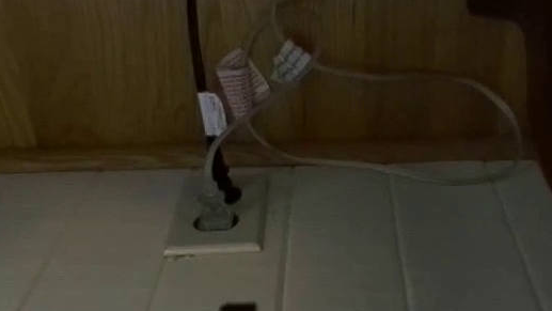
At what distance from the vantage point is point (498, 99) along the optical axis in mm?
633

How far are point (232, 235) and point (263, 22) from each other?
172 mm

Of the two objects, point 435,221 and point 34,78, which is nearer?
point 435,221

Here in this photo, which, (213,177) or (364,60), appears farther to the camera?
(364,60)

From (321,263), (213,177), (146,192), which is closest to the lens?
(321,263)

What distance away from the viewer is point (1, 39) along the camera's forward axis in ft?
2.109

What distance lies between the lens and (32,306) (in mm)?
501

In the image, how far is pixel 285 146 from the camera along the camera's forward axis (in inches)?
25.98

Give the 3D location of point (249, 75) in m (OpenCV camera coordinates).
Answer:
(-0.020, -0.062, 0.631)

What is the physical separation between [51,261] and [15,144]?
170 millimetres

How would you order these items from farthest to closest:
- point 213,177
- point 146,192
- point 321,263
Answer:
1. point 146,192
2. point 213,177
3. point 321,263

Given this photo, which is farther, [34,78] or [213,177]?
[34,78]

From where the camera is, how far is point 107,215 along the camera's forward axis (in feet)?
1.963

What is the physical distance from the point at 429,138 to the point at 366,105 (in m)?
0.061

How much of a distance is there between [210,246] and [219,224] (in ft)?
0.074

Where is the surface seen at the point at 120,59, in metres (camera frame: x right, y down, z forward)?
(-0.123, -0.075, 0.642)

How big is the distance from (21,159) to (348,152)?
0.274m

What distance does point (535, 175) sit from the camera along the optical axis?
2.023 ft

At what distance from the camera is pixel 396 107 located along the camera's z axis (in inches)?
25.36

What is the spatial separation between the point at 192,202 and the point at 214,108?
0.085m

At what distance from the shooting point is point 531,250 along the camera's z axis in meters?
0.524

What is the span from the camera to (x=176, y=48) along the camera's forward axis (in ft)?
2.083

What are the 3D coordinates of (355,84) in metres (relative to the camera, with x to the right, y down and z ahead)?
(0.064, -0.056, 0.637)
